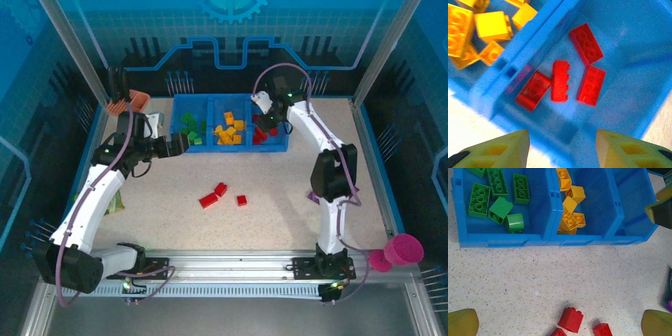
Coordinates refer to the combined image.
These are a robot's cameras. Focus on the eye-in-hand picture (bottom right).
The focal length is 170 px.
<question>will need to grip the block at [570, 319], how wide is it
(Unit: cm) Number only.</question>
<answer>4.2</answer>
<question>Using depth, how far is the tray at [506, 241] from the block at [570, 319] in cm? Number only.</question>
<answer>19.5</answer>
